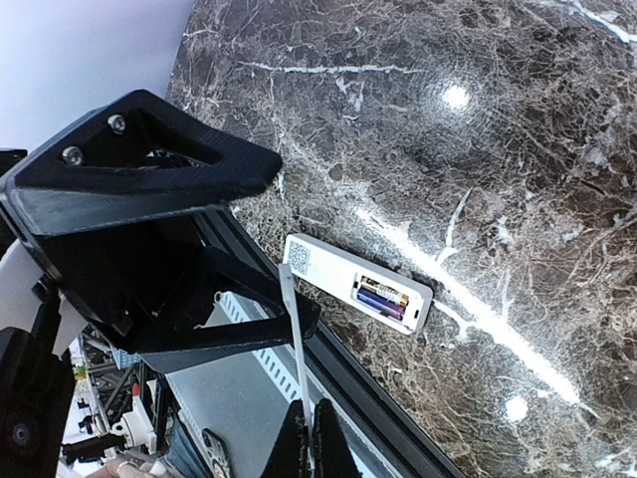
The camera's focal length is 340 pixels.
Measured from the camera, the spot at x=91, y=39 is 48.0 centimeters away.
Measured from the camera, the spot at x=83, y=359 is 272.2 centimeters away.
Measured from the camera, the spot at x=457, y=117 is 21.6 centimeters away.
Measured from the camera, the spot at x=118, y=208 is 7.9 centimeters away.
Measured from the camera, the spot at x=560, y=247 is 17.2 centimeters away.
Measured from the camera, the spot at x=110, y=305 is 12.0 centimeters away.
